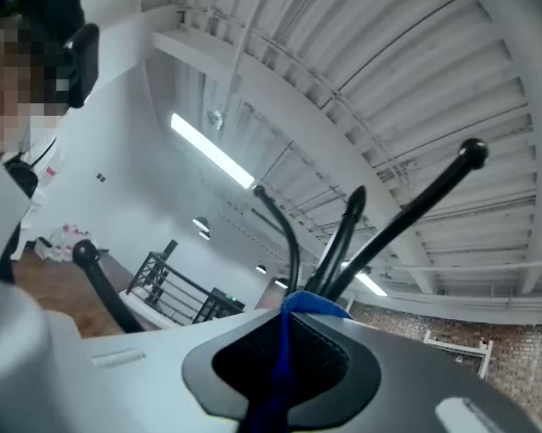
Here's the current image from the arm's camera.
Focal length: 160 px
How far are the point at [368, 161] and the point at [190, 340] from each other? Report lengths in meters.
~1.71 metres.

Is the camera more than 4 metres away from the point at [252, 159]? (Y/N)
N.

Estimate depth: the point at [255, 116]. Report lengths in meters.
~1.71 metres.

